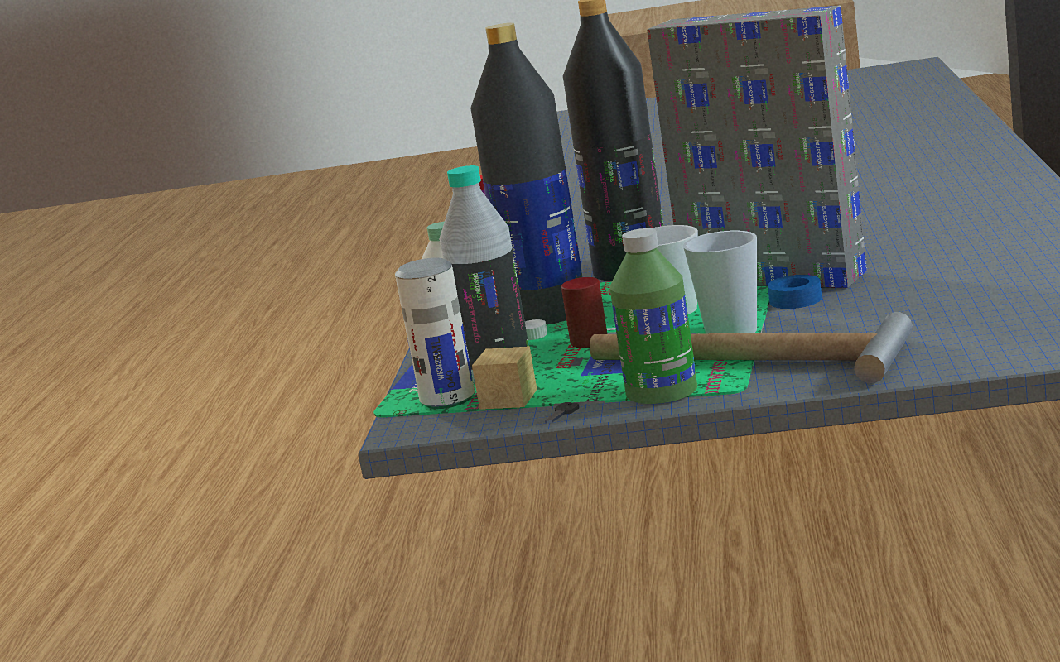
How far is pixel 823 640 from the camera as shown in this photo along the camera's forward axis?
7.358ft

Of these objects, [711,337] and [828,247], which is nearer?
[711,337]

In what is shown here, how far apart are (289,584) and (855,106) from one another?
1233 millimetres

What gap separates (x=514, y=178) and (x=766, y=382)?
0.37m

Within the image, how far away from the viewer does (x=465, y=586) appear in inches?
101.63

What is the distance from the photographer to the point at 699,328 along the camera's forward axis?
5.152 ft

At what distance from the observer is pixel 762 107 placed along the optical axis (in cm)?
159.7

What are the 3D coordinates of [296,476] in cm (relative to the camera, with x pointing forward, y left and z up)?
(316.2, 47.0, -29.2)

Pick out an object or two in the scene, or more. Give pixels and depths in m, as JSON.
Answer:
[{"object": "key", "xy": [562, 410], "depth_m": 1.413}, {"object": "hammer", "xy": [793, 347], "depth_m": 1.426}]

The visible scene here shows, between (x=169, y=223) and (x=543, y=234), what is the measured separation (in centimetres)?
428.2

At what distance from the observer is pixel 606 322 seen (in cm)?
163.8

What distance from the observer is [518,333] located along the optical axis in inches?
59.44

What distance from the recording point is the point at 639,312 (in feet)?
4.49

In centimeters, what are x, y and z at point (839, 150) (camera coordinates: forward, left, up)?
(158.4, -31.1, 18.2)

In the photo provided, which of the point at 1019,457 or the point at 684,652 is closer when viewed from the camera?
the point at 684,652

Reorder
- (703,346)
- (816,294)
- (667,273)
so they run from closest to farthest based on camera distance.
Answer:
(667,273), (703,346), (816,294)

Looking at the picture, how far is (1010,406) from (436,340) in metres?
1.77

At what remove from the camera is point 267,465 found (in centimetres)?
324.4
